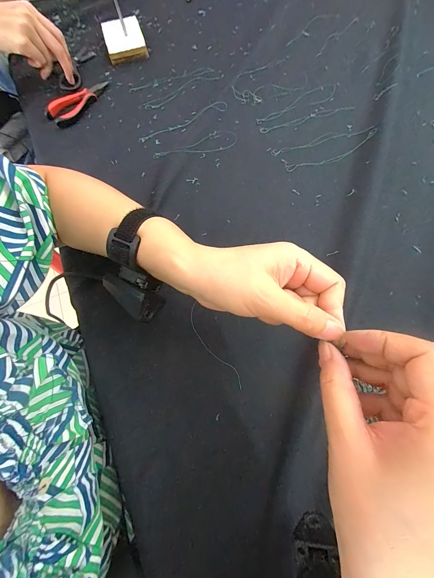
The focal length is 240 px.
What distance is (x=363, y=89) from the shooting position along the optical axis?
1.254ft

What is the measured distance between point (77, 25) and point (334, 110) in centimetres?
52.8

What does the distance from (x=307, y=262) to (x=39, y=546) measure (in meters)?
0.264

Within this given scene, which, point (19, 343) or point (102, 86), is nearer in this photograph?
point (19, 343)

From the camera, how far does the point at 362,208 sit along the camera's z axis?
321mm

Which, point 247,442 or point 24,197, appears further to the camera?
point 247,442

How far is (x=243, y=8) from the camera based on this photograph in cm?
45.5

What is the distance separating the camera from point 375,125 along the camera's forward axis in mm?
355

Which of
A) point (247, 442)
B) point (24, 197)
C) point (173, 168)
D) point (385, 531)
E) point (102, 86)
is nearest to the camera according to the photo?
point (385, 531)

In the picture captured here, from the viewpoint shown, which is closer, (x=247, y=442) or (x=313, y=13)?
(x=247, y=442)

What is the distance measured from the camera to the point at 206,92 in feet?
1.287

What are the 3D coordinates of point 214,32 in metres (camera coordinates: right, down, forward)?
(-0.004, -0.502, 0.437)

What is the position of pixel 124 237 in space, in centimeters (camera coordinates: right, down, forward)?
(-8.2, -4.7, 21.2)

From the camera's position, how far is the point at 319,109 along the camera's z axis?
37.8cm

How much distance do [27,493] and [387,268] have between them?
38.8cm

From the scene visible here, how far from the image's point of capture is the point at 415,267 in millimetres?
294

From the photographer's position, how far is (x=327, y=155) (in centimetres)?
35.1

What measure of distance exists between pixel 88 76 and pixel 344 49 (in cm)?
47.6

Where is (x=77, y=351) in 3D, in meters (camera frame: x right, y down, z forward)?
(-0.195, 0.084, 0.343)

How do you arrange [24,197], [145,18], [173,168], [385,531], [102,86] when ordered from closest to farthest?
[385,531], [24,197], [173,168], [102,86], [145,18]

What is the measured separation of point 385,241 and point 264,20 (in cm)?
50.3

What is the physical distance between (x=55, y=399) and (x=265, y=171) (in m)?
0.362

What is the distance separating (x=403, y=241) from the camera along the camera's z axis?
0.308 m
